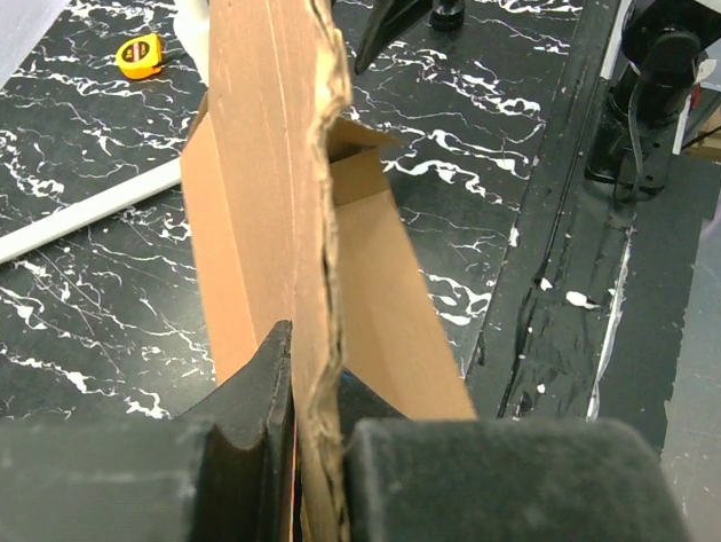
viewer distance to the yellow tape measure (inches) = 25.5
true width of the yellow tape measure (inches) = 2.4
